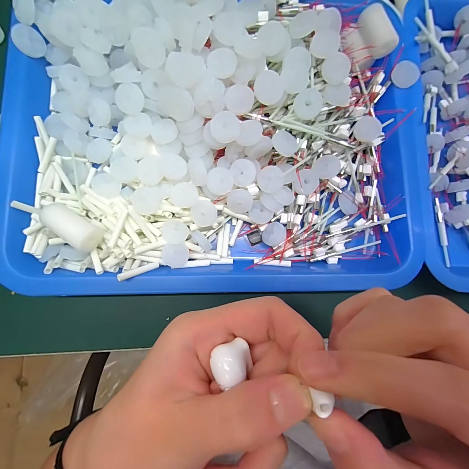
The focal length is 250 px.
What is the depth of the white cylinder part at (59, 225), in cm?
17.8
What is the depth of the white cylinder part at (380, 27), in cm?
21.4
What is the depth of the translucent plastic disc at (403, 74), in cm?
21.1
